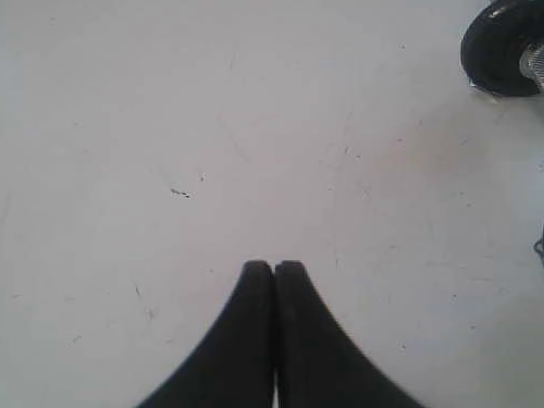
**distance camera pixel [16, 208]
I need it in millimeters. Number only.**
315

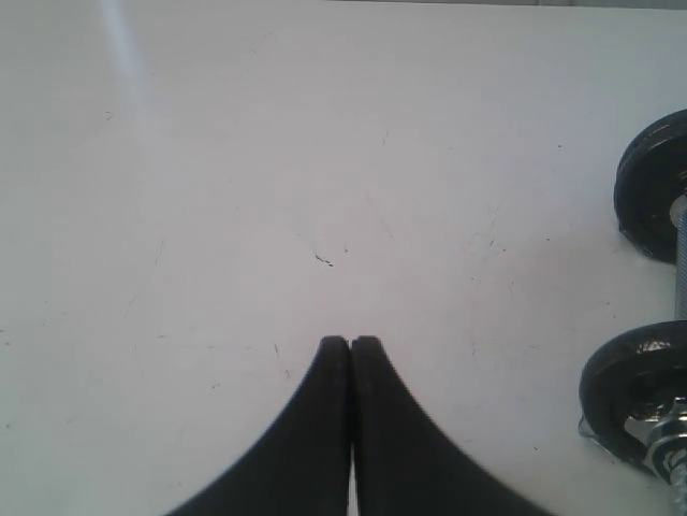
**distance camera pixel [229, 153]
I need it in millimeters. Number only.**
414

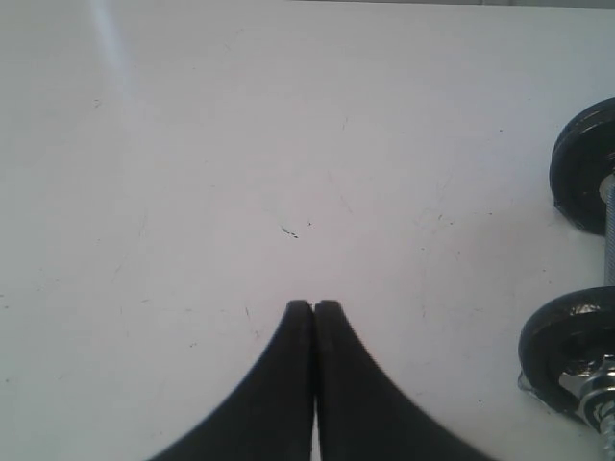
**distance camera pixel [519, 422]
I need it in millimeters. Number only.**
228

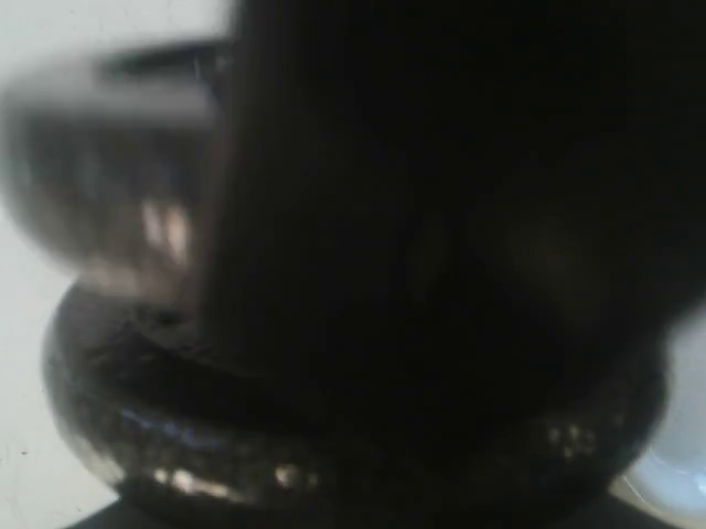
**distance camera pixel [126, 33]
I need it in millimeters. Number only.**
218

